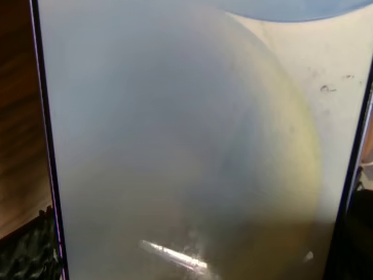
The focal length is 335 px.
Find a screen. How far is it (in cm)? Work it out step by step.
Pixel: (211, 112)
Edges: (44, 112), (369, 112)
Apparent span = 369 - 44 = 325 px
True span: about 7.2 cm
Depth = focal length * true span / apparent span = 335 * 7.2 / 325 = 7.4 cm
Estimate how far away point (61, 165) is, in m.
0.077
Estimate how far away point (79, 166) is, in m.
0.077
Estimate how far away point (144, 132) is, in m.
0.074
